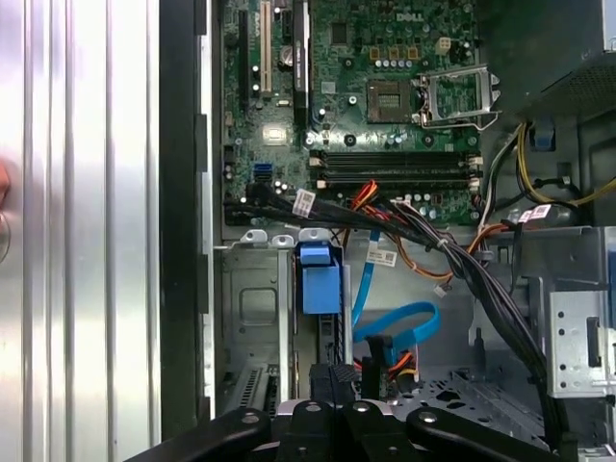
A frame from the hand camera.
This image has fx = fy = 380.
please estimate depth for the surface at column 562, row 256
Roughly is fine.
Roughly 255mm from the viewpoint.
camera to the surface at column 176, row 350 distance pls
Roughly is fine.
It's roughly 198mm from the lens.
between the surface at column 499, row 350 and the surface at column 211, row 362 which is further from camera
The surface at column 499, row 350 is the more distant one.
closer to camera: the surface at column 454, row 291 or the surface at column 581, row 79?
The surface at column 581, row 79, it seems.
